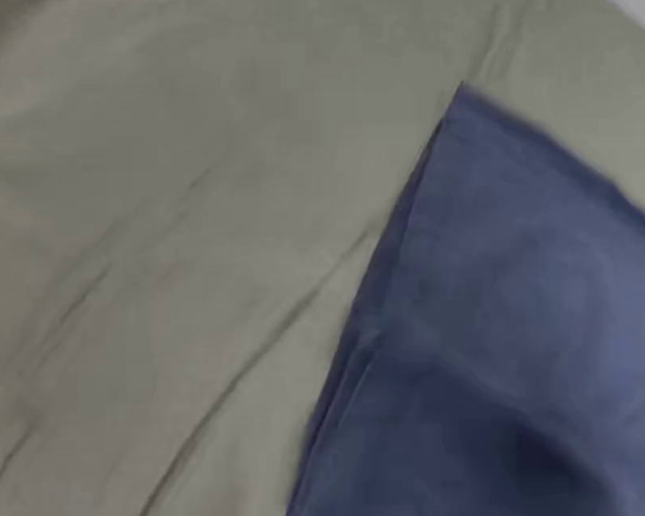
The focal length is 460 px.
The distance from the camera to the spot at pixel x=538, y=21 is 497 millimetres.
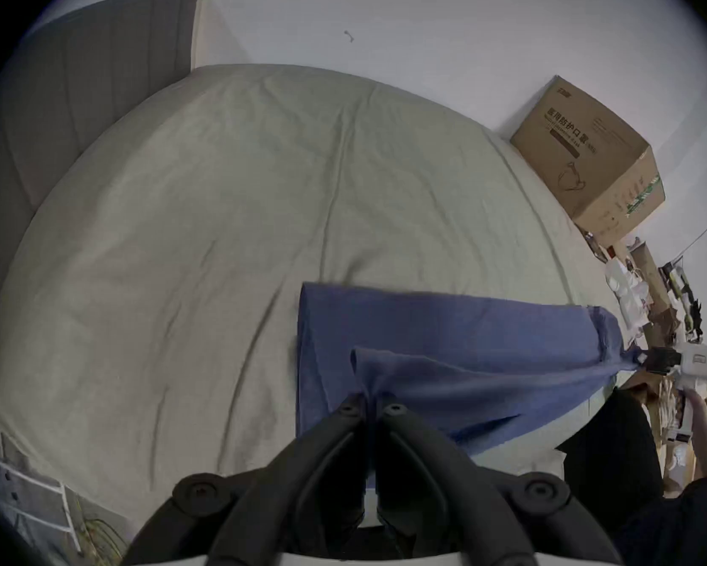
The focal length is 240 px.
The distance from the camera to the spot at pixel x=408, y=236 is 301 millimetres.
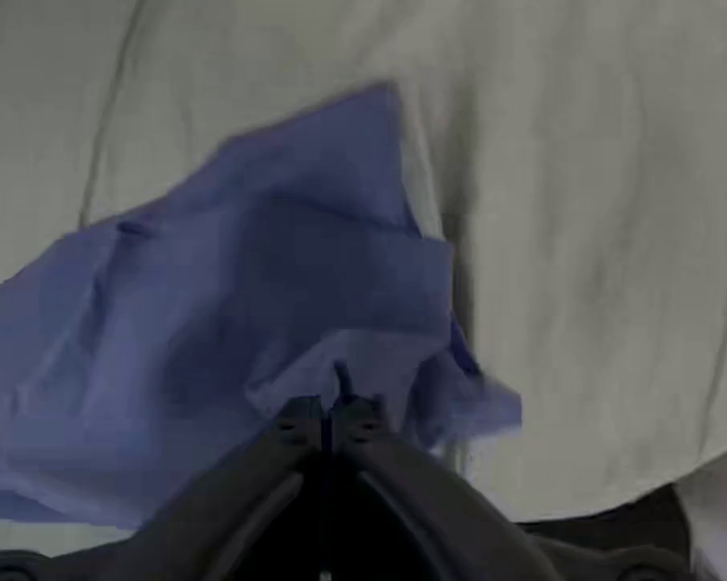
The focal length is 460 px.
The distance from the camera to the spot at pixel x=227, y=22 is 272 millimetres.
